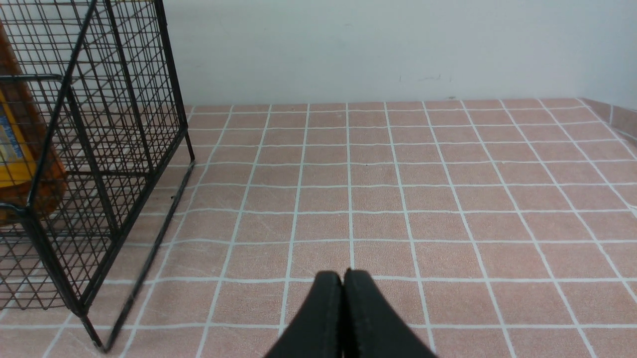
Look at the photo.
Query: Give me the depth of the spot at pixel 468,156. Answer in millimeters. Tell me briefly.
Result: Approximately 492 mm.
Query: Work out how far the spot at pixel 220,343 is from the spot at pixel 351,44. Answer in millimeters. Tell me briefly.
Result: About 397 mm.
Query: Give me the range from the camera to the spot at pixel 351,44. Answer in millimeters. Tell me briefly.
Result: Estimated at 561 mm.
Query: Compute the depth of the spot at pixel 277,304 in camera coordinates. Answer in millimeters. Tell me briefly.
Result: I'd say 325 mm.
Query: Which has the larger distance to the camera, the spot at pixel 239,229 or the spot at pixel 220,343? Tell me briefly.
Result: That would be the spot at pixel 239,229.
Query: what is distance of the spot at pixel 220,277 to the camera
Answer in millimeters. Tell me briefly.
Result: Somewhere near 347 mm.
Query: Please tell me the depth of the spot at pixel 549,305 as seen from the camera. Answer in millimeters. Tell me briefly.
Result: Maybe 322 mm.
